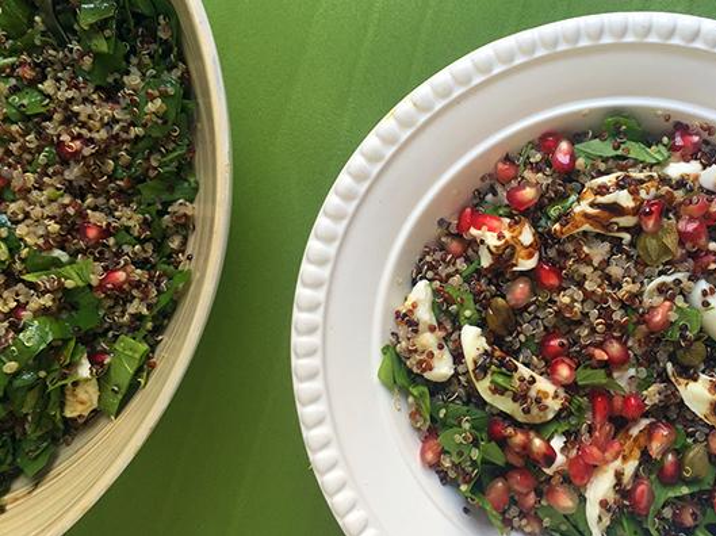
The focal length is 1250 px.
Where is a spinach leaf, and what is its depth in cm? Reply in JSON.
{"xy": [621, 150], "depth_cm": 48.5}
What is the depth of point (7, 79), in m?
0.49
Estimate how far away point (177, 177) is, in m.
0.50
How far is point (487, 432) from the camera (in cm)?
48.7
